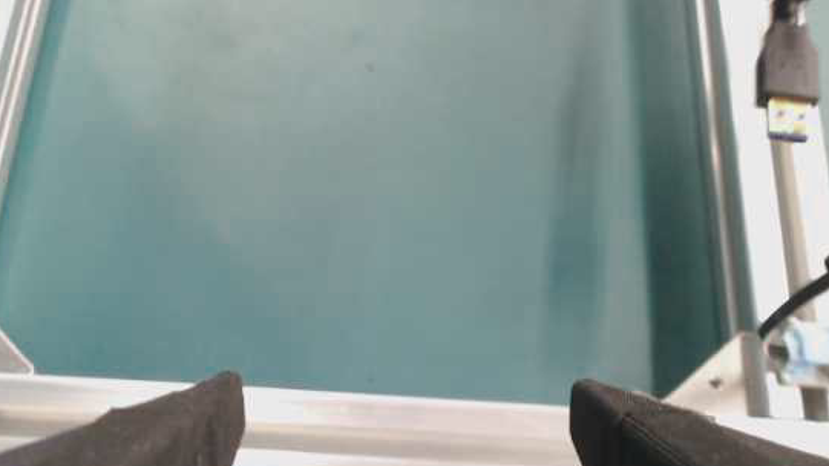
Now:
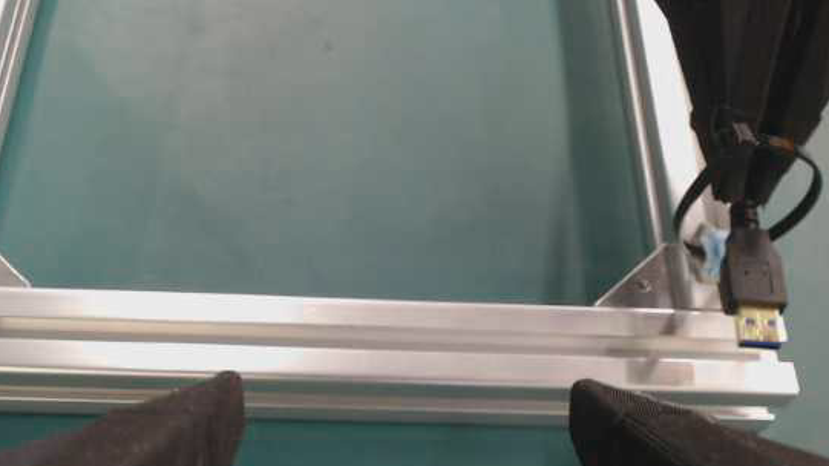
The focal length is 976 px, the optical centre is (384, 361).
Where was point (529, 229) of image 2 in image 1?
[588, 295]
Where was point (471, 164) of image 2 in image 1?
[525, 215]
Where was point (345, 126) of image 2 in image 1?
[387, 166]
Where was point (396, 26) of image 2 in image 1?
[447, 44]
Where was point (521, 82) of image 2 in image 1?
[585, 115]
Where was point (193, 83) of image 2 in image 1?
[219, 110]
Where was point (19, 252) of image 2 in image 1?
[24, 311]
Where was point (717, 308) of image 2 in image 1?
[799, 417]
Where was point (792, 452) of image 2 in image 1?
on the gripper
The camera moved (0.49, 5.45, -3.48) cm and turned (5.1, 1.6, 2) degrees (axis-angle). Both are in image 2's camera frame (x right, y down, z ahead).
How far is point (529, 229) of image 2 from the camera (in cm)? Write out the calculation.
Same point in image 1: (588, 295)
Lens distortion: small
Corrected for the turn = (588, 295) rotated by (-5.1, -1.6, -2) degrees = (558, 376)
Shift in y = 376 - 229 = 147 px
Pixels from centre = 376 - 361 = 15 px
Depth = (focal length × move down - pixels from centre × move ahead) / shift = (976 × 5.45 - 15 × (-3.48)) / 147 = (5319.2 - (-52.2)) / 147 = 5371.4 / 147 = 36.5 cm
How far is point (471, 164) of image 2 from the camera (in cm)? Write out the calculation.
Same point in image 1: (525, 215)
Lens distortion: small
Corrected for the turn = (525, 215) rotated by (-5.1, -1.6, -2) degrees = (492, 299)
Shift in y = 299 - 164 = 135 px
Pixels from centre = 299 - 361 = -62 px
Depth = (focal length × move down - pixels from centre × move ahead) / shift = (976 × 5.45 - (-62) × (-3.48)) / 135 = (5319.2 - 215.76) / 135 = 5103.44 / 135 = 37.8 cm
